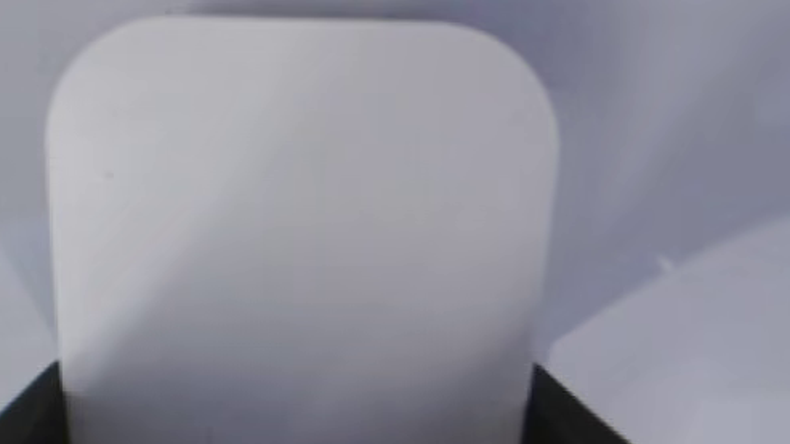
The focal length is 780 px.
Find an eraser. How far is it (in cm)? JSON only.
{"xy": [303, 239], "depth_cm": 9.7}
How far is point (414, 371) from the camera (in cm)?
10.1
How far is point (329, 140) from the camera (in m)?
0.094
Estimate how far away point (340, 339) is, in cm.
10.0
